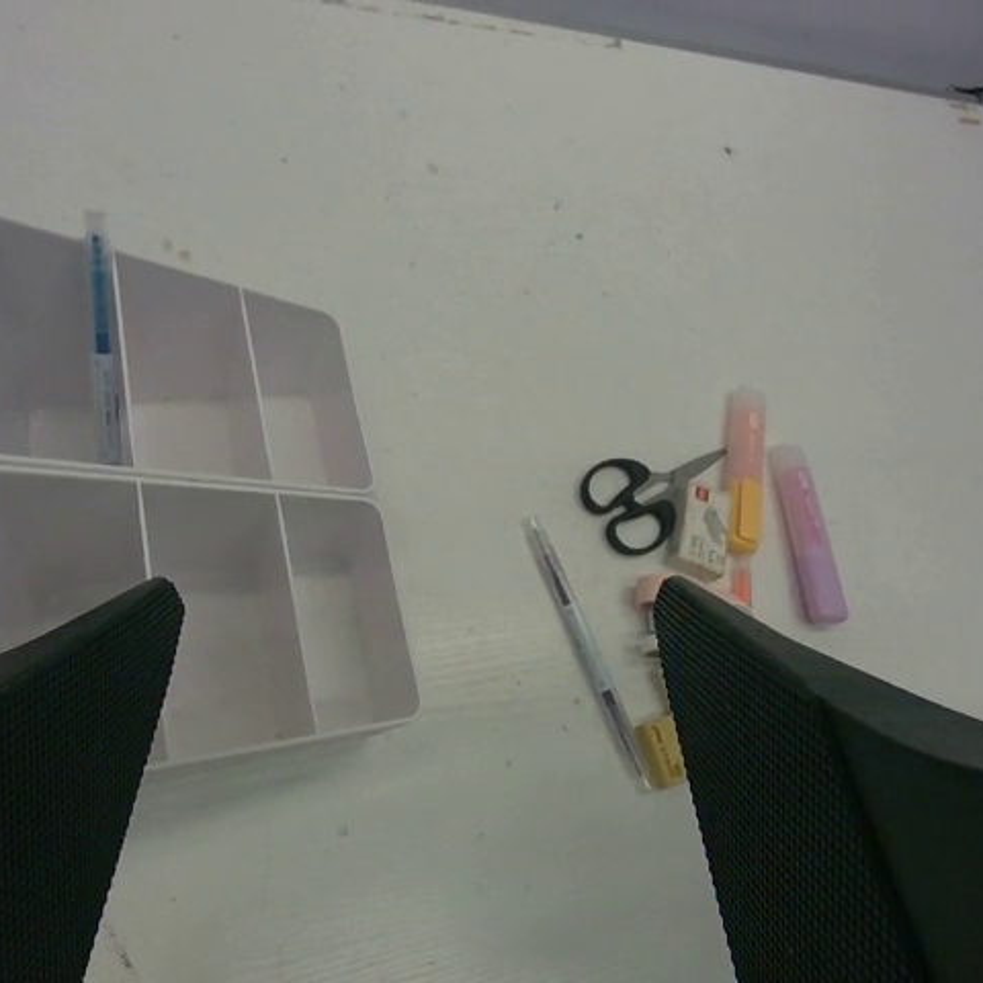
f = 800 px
Input: Tell me the sideways offset of the lilac bar @ [803, 521] relative to the end effector. Give it in meters. Round it. Format: JSON Use signs: + is right.
Output: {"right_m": 0.23}
Input: Left or right: which way must the jaws travel to line up with the grey pen @ [541, 543]? Format: JSON
Output: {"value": "right"}
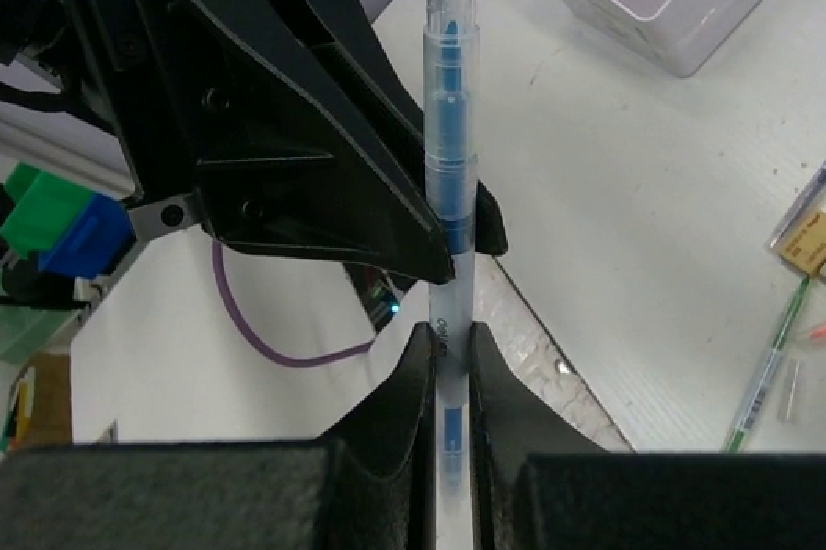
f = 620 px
Input: Tell me the sideways offset of the green pen @ [759, 386] relative to the end effector. Give it in meters. Round it. Format: JSON Count right as positive.
Output: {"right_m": 0.16}
Input: Left or right: which way must the jaws travel to line up with the tan eraser @ [815, 240]? Format: JSON
Output: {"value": "right"}
